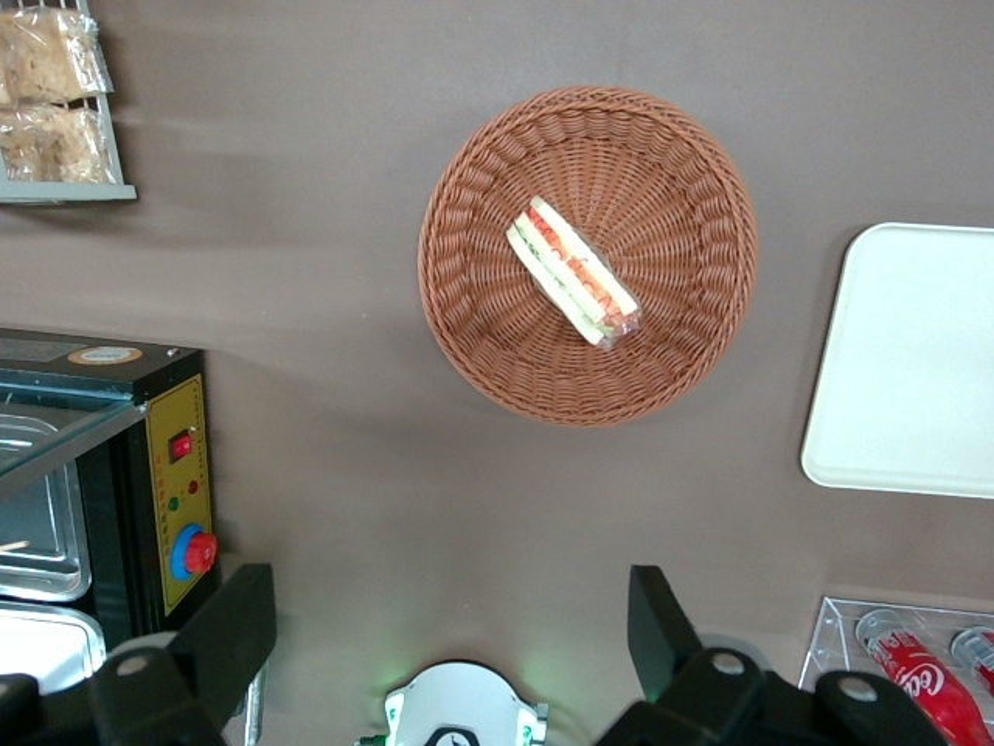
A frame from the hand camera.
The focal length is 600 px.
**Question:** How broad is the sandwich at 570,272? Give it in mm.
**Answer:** 51

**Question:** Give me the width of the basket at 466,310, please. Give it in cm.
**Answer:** 29.2

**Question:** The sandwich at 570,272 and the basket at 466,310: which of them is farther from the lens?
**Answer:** basket

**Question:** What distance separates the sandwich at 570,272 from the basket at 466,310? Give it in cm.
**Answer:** 12.7

